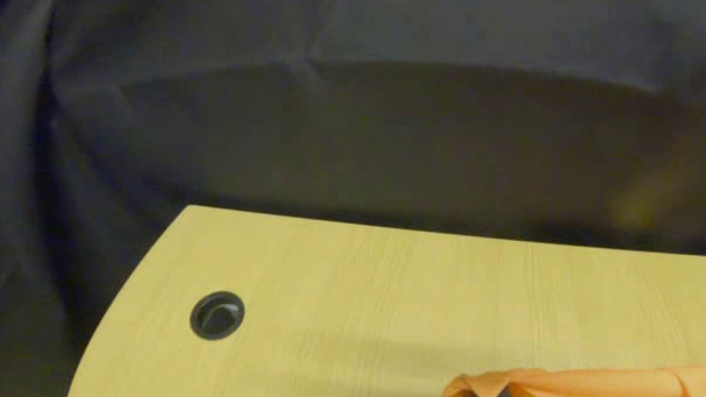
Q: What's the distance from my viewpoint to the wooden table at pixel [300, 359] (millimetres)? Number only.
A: 274
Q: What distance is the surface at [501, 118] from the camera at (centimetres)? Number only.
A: 29.8
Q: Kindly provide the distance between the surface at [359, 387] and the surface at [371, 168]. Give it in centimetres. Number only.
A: 22.7
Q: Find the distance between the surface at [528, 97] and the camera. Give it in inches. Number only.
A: 11.0
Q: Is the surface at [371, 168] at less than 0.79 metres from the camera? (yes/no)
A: yes
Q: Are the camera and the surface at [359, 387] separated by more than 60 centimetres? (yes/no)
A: no
